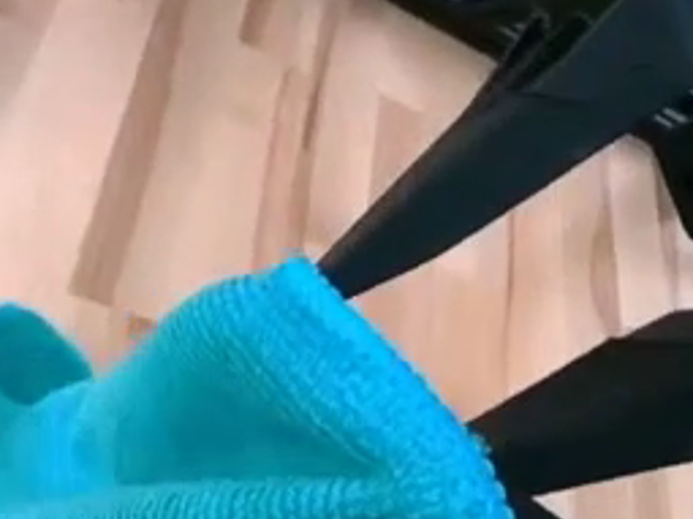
The distance between the lens and the spot at x=648, y=17 is 11.3 cm.
The teal towel seen at x=389, y=514 has a depth from the camera of 8.6 cm.
The direct distance between the spot at x=50, y=235 and the teal towel seen at x=389, y=514 works out to 31.8 cm.
From the viewpoint of this photo, the spot at x=259, y=414 is 10.2 cm away.
The range from the camera to the spot at x=50, y=235 is 37.5 cm.
The estimated depth of the spot at x=620, y=270 from the camera is 55.4 cm.
Relative to the camera, the spot at x=286, y=137 sits at a depth of 47.1 cm.
